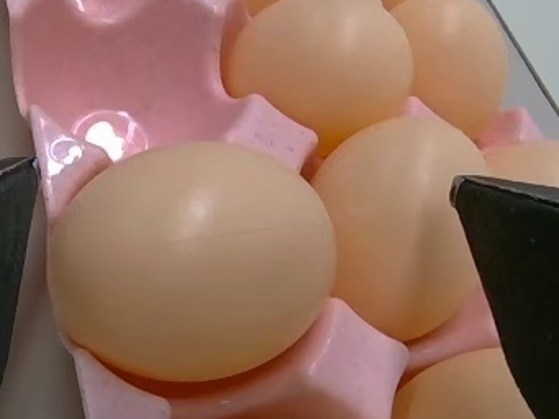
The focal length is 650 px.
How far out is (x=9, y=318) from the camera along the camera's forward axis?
0.087 meters

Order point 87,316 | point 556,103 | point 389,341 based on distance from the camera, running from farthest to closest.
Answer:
point 556,103
point 389,341
point 87,316

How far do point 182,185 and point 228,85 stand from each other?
5.3cm

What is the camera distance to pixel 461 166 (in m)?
0.125

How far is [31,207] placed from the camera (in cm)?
9.9

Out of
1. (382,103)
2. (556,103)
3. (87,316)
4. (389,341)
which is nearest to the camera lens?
(87,316)

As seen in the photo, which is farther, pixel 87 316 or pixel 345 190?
pixel 345 190

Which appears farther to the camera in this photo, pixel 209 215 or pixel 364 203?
pixel 364 203

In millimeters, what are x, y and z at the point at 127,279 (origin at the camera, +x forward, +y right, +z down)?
(91, -22, 10)

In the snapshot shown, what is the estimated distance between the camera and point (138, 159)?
0.100m

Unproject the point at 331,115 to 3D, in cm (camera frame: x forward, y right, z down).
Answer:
(13.4, 1.1, -2.0)

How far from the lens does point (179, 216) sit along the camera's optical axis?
9.4 centimetres

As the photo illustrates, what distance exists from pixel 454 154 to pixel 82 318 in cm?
7.4

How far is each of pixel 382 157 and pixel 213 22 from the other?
50 millimetres

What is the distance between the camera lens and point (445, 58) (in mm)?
162

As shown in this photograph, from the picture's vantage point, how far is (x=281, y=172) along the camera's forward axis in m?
0.103

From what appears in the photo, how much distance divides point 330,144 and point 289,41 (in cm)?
2.4

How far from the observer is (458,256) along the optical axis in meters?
0.122

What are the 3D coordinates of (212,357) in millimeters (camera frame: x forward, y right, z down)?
(94, -10, 21)

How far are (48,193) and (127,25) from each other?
0.055m

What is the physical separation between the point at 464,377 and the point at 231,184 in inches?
2.12

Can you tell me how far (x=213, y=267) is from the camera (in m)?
0.093

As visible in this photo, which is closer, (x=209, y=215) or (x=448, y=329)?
(x=209, y=215)
